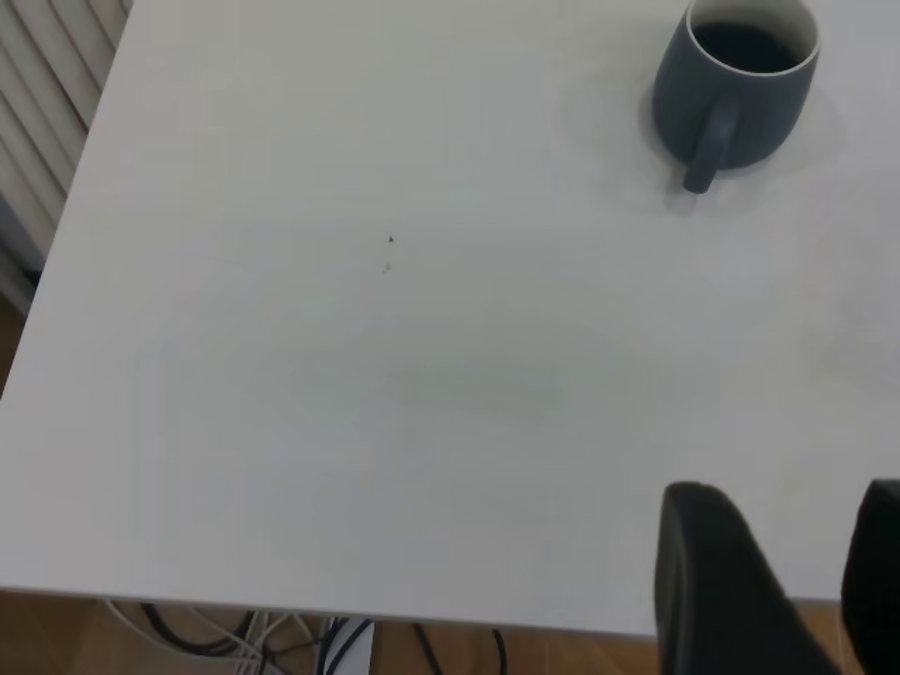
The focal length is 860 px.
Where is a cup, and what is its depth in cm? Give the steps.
Position in the image: (736, 79)
Endpoints: (662, 62), (797, 117)
Span in pixels = sqrt((797 - 662)^2 + (117 - 62)^2) = 146 px
Actual span ≈ 9.0 cm
Depth = focal length * actual span / span in pixels = 860 * 9.0 / 146 = 53.0 cm
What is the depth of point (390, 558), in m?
0.466
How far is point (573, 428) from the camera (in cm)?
49.4
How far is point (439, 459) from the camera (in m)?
0.489
